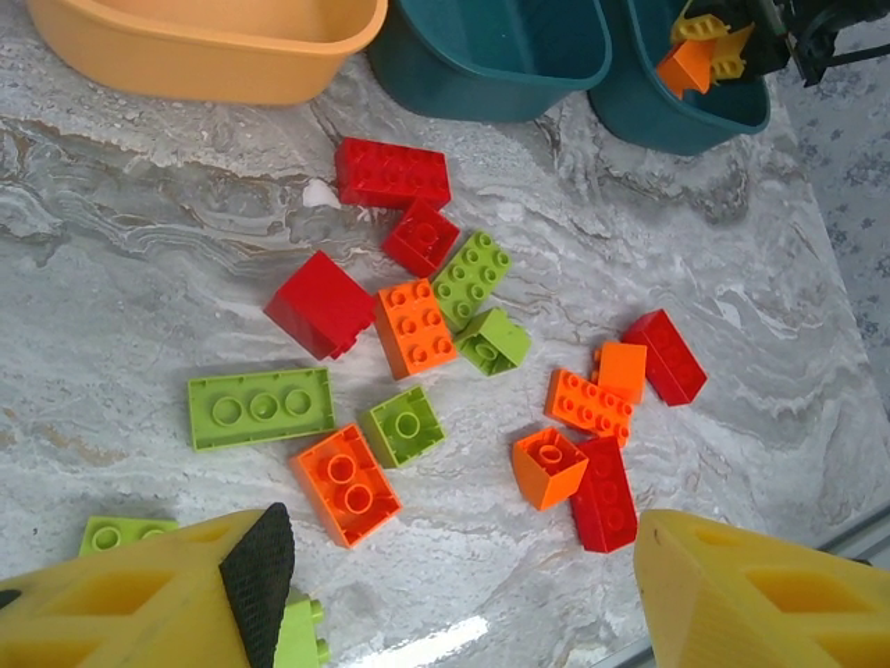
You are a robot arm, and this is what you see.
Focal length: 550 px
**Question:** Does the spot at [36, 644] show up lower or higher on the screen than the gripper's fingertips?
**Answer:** lower

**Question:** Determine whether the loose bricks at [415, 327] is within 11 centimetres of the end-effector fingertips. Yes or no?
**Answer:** no

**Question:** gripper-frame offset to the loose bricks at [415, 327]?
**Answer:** left: 2.3 centimetres / down: 5.0 centimetres / forward: 19.4 centimetres

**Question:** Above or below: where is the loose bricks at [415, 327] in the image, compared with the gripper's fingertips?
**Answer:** above

